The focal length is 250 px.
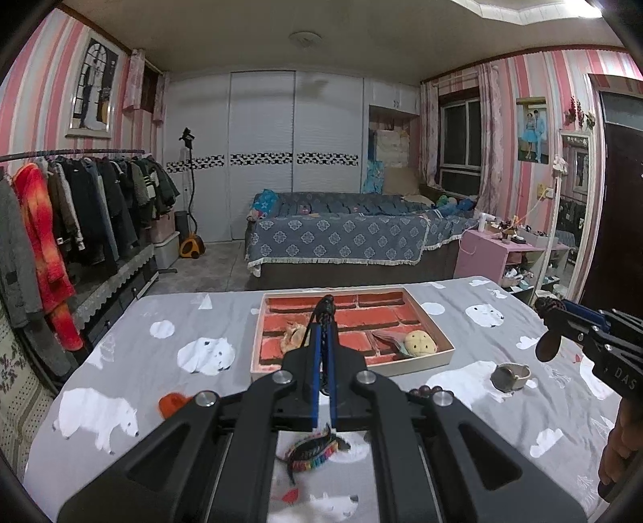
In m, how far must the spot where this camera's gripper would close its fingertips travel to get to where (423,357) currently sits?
0.292

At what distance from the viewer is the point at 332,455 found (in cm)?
22.8

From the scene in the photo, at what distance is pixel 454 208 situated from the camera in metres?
2.496

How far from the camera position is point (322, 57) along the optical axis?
2529 mm

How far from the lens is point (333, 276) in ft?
5.645

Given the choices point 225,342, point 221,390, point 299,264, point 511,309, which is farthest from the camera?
point 299,264

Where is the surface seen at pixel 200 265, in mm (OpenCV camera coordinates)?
(-1421, 15, 2657)

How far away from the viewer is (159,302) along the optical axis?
515 mm

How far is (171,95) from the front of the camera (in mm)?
2456

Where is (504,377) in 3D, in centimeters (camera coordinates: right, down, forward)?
(29.5, 18.4, 28.6)

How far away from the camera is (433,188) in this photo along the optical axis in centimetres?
318.4

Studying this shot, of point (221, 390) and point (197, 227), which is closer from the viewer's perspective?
point (221, 390)

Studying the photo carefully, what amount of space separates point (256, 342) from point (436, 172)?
12.349 ft

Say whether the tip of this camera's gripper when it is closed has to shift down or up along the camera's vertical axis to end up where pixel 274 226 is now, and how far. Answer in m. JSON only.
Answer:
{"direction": "up", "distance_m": 0.269}

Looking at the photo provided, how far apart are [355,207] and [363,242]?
1353 millimetres

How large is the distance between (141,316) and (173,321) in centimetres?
9.6

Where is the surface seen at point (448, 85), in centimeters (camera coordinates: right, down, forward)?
(176.2, -249.6, 244.2)

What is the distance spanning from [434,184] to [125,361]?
3.820 m

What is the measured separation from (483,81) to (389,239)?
224.6 centimetres

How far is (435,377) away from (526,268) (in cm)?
218.9

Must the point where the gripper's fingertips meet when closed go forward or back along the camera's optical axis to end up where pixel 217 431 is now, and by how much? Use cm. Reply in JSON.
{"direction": "back", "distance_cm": 7.8}

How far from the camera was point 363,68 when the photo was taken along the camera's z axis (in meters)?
2.815

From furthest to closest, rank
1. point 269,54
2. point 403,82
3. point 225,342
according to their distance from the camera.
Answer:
point 403,82
point 269,54
point 225,342

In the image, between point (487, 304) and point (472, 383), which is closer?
point (472, 383)

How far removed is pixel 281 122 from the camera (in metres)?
3.029

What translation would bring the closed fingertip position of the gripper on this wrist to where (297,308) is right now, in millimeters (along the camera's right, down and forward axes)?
(-53, 64, 413)

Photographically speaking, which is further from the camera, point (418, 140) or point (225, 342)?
point (418, 140)
